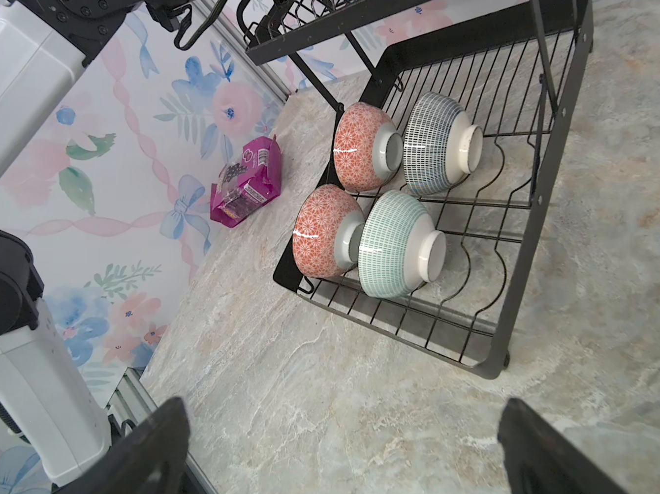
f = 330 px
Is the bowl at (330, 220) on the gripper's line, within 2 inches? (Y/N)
N.
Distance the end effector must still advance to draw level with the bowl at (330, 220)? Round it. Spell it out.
Eleven inches.
